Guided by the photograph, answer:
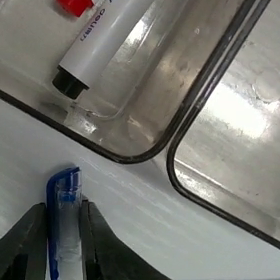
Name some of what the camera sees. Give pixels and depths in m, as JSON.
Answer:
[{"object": "blue-clipped pen", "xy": [62, 217], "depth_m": 0.145}]

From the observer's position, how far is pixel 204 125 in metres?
0.150

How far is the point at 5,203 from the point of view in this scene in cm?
14.4

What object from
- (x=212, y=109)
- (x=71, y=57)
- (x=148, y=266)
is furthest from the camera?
(x=212, y=109)

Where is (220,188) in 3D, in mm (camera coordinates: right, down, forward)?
(30, 19, 156)

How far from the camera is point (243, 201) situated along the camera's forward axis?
15.9 centimetres

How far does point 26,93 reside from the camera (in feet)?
0.451

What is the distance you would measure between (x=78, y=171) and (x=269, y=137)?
0.072 m

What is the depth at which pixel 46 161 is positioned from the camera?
14.4 cm

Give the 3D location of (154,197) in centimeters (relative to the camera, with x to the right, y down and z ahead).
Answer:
(0.5, 2.2, 15.3)

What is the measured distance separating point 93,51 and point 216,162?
0.063m

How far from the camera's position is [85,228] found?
11.6cm

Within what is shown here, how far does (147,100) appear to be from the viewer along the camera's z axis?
0.143 meters

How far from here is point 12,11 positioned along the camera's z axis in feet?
0.431

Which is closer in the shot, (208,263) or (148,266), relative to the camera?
(148,266)

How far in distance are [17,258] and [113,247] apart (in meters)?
0.024

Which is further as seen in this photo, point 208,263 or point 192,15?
point 208,263
